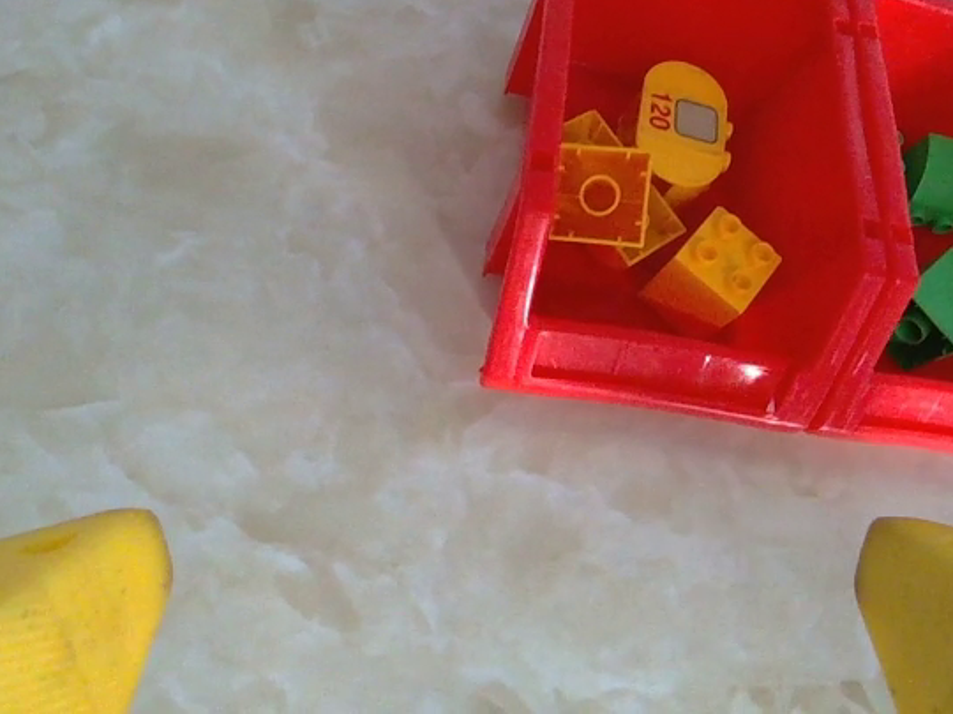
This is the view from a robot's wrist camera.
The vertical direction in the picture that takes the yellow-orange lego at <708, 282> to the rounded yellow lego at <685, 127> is up.
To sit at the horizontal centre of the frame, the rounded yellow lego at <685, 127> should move left.
